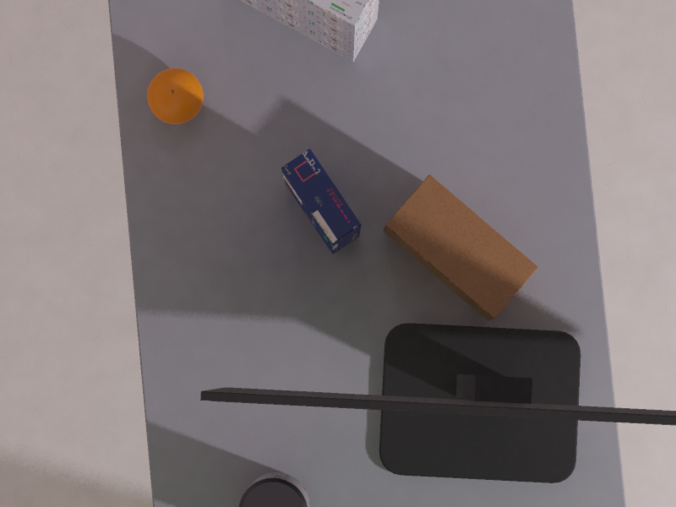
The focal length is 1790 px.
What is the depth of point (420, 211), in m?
1.929
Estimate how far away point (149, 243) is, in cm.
201.5
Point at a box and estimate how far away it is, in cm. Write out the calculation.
Pixel: (460, 248)
Endpoints: (406, 202), (514, 295)
Size in pixels = sqrt((514 - 406)**2 + (295 - 202)**2) = 143 px
Real size ~ 15.4 cm
Distance = focal length * real size / size in pixels = 1790 * 15.4 / 143 = 192.8 cm
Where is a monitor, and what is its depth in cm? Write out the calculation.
Pixel: (471, 438)
Endpoints: (434, 477), (442, 325)
Size in pixels = sqrt((442 - 434)**2 + (477 - 325)**2) = 152 px
Real size ~ 16.9 cm
Distance = focal length * real size / size in pixels = 1790 * 16.9 / 152 = 199.0 cm
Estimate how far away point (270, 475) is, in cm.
194.4
